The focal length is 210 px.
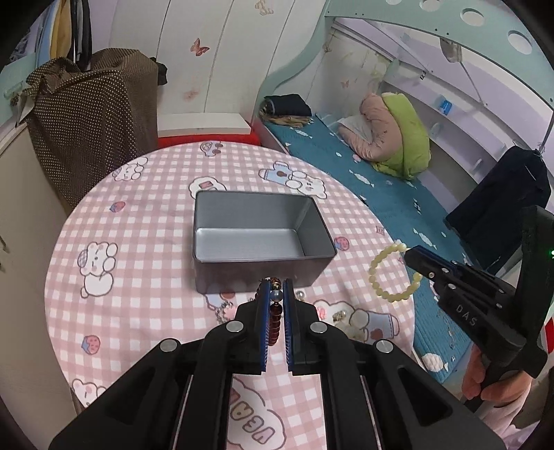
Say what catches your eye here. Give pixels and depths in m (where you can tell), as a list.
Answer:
- dark red bead bracelet [274, 322]
- pink checked cloth [139, 277]: 0.206 m
- open grey metal tin [256, 235]: 0.291 m

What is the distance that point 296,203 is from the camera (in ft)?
0.906

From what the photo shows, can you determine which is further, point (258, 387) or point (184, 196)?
point (184, 196)

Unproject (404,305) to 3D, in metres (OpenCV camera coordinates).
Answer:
(0.198, 0.115, 0.278)

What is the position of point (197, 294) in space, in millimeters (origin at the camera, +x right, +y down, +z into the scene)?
(-90, 68, 218)

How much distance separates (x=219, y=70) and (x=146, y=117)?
707 mm

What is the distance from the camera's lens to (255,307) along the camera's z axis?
0.091m

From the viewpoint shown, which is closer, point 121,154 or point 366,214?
point 366,214

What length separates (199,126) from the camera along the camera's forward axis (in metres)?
1.158

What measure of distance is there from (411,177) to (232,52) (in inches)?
61.03

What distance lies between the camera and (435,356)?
1.643 feet

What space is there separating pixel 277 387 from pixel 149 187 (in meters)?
0.334

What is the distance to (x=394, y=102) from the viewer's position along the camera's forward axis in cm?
115.6

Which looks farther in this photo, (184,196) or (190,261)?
(184,196)

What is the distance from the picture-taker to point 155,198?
11.32 inches

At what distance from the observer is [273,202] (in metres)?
0.267

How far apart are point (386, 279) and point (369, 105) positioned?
147.8cm

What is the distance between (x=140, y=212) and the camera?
10.38 inches
